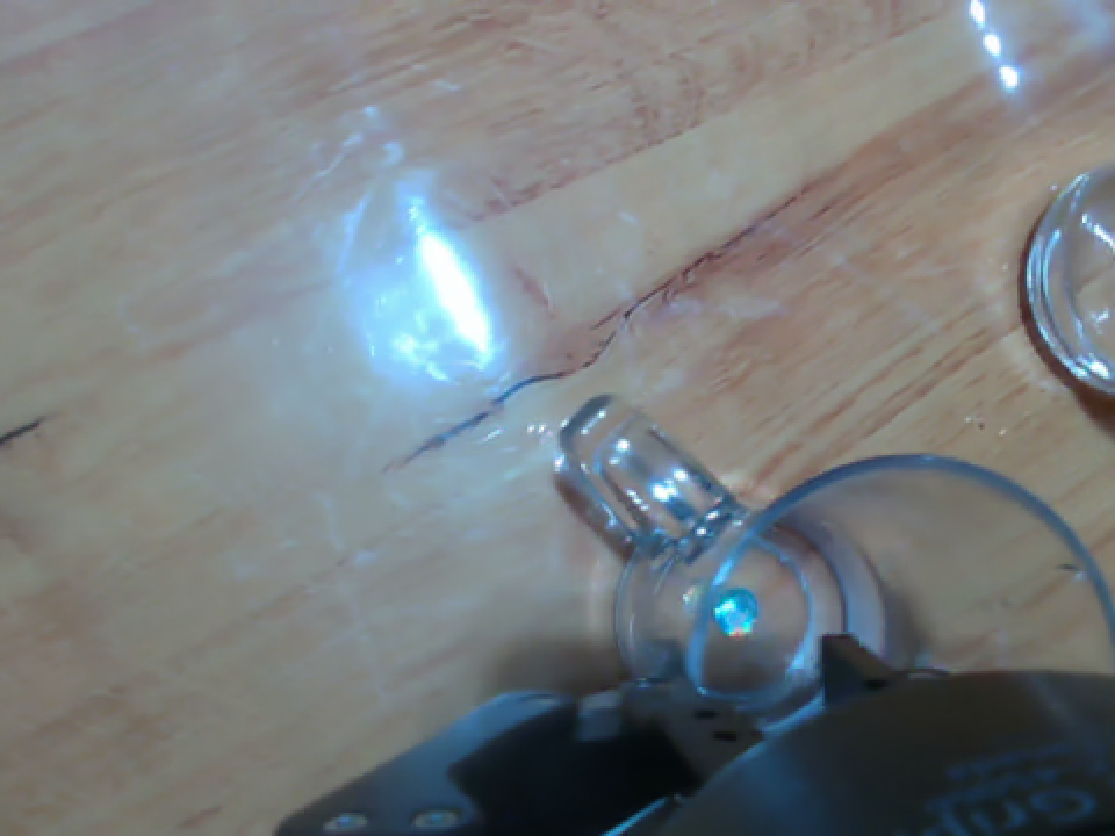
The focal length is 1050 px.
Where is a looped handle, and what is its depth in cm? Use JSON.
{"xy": [658, 502], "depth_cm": 33.3}
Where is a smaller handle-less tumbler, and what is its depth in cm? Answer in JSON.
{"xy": [911, 556], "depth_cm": 32.2}
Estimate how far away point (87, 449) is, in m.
0.318
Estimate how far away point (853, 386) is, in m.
0.343
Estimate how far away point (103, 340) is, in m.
0.320
